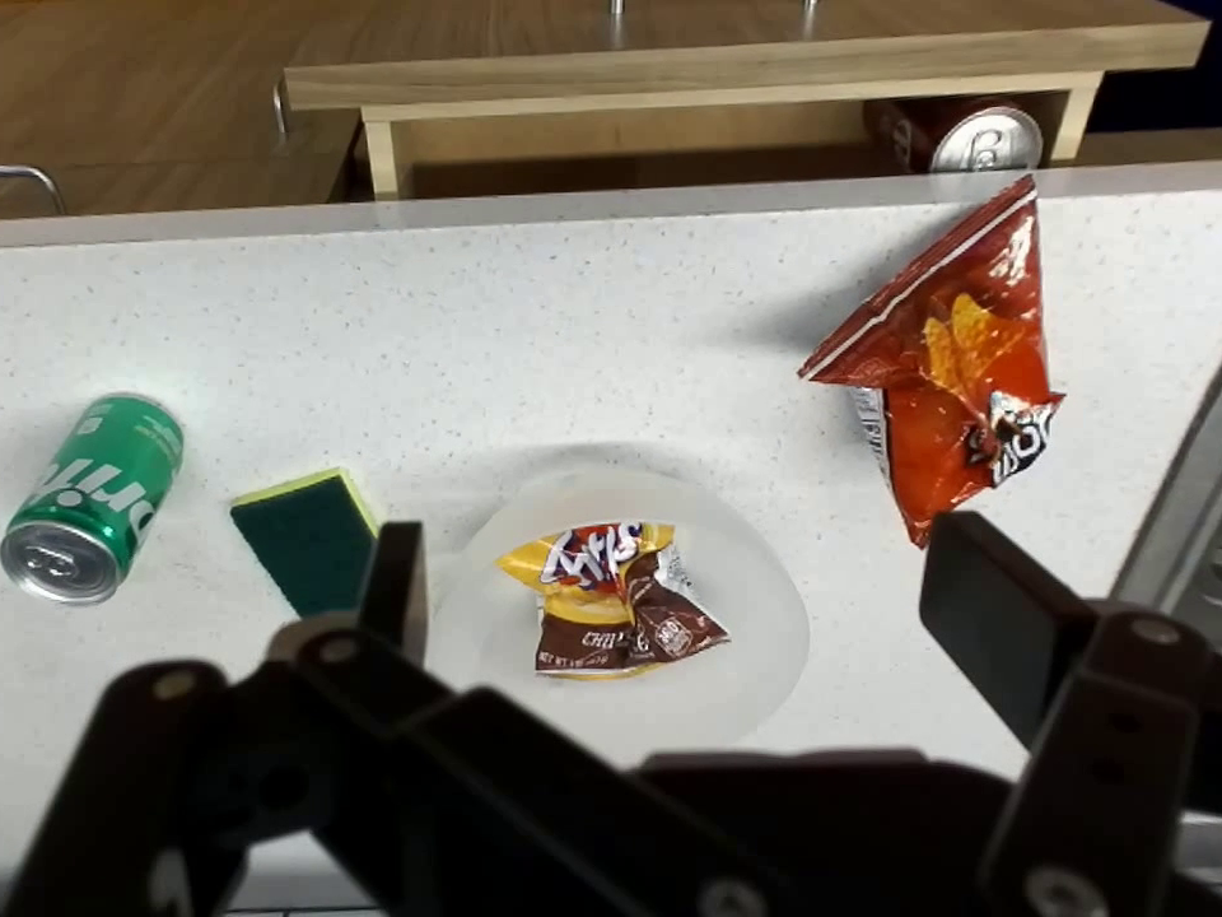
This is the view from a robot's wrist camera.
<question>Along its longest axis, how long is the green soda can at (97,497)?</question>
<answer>Looks like 111 millimeters.</answer>
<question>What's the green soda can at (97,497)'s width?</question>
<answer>Probably around 54 millimeters.</answer>
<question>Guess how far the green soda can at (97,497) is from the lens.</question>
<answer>It's about 430 millimeters away.</answer>
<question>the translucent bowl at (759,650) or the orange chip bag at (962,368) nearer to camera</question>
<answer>It looks like the orange chip bag is nearer.</answer>
